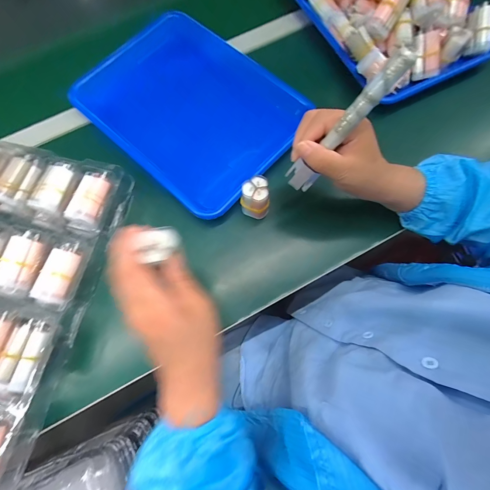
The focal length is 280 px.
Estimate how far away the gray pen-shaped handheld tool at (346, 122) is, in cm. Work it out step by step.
Opposite edges: (411, 46), (292, 186)
Physical span across the line of sight ~ 17.9 cm
Apparent span = sqrt((411 - 292)**2 + (186 - 46)**2) = 184 px
Depth = focal length * physical span / apparent span = 280 * 17.9 / 184 = 27.2 cm
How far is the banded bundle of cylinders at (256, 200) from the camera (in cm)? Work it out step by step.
Opposite edges: (257, 175), (257, 219)
Physical span across the line of sight ~ 6.0 cm
Apparent span = 219 - 175 = 44 px
Depth = focal length * physical span / apparent span = 280 * 6.0 / 44 = 38.2 cm
